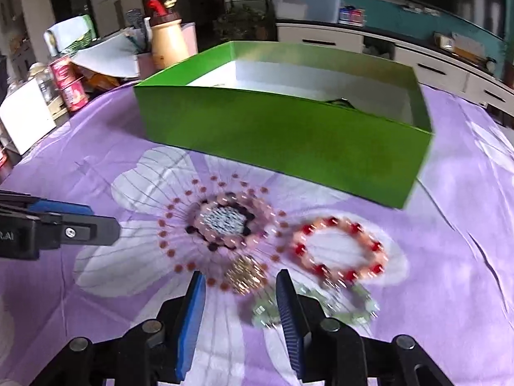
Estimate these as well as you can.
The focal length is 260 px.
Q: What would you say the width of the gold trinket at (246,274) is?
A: 0.025 m
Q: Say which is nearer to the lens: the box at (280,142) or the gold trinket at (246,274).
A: The gold trinket
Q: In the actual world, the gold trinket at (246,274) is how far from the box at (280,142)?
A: 0.106 m
